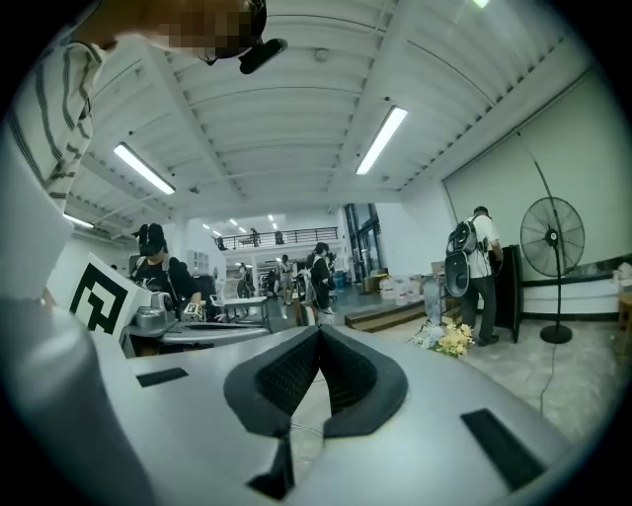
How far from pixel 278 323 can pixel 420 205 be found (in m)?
3.896

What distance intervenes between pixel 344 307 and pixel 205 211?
146.83 inches

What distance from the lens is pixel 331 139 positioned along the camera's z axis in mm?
1766

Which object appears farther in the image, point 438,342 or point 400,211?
point 400,211

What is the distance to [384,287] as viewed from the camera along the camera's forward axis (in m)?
3.289

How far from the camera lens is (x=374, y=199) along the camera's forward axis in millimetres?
3268

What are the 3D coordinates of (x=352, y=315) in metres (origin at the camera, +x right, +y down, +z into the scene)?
(0.673, 1.210, 2.689)

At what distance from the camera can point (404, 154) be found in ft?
6.751

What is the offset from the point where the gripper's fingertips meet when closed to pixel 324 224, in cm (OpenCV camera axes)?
(34.1, -129.2, 643.7)

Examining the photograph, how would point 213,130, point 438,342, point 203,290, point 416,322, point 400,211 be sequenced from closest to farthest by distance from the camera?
point 438,342, point 213,130, point 416,322, point 203,290, point 400,211

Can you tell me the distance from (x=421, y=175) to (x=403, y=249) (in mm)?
1871

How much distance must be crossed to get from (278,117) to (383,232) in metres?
4.067

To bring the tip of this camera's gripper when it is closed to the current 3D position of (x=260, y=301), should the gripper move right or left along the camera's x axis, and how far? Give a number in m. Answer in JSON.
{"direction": "left", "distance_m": 0.939}

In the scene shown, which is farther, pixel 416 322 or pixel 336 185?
pixel 336 185

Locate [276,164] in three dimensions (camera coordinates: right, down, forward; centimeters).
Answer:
(-63.6, -140.7, 213.4)

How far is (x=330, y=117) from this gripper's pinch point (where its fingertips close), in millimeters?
2112

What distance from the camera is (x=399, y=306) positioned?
8.859 ft

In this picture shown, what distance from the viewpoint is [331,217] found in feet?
21.691

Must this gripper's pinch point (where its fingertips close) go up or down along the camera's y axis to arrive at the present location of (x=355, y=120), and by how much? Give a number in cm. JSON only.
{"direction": "up", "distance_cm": 164.6}

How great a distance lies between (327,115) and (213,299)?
3.656 m

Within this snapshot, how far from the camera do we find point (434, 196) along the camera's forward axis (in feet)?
7.973

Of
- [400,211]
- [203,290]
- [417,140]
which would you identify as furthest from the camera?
[400,211]

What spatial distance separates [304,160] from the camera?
213.2 centimetres

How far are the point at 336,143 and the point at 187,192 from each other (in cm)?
283.3

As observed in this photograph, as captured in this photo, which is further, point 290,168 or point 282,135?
point 290,168

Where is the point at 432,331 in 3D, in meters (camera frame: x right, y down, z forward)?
(0.571, 0.391, 0.579)

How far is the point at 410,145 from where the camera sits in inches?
72.63
